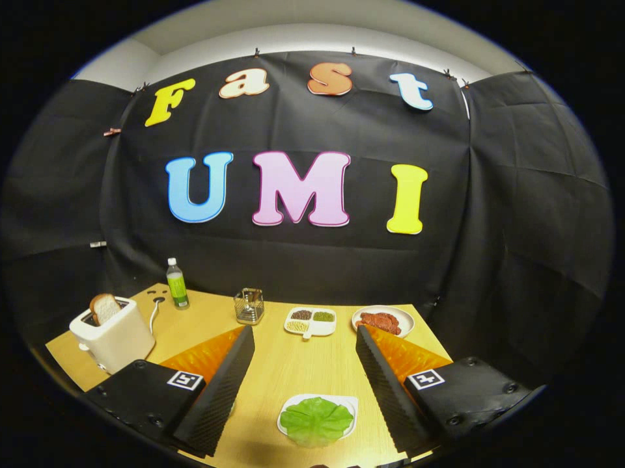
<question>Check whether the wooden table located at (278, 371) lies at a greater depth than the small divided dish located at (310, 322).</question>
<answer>no</answer>
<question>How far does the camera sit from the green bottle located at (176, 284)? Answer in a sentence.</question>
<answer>By my estimate, the green bottle located at (176, 284) is 24.8 inches from the camera.</answer>
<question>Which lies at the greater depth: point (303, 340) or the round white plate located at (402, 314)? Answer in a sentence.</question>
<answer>Of the pair point (303, 340) and the round white plate located at (402, 314), the one farther out is the round white plate located at (402, 314).</answer>
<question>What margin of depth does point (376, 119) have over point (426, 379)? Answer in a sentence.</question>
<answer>Relative to point (426, 379), point (376, 119) is further back by 26.6 inches.</answer>
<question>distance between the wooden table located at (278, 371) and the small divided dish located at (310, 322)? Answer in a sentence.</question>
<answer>The small divided dish located at (310, 322) lies at a distance from the wooden table located at (278, 371) of about 9.0 inches.</answer>
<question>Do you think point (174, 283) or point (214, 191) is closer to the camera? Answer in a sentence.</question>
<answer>Of the two, point (174, 283) and point (214, 191), the one nearest the camera is point (174, 283).</answer>
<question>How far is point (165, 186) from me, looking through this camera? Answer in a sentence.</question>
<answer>Relative to the camera, point (165, 186) sits at a depth of 31.5 inches.</answer>
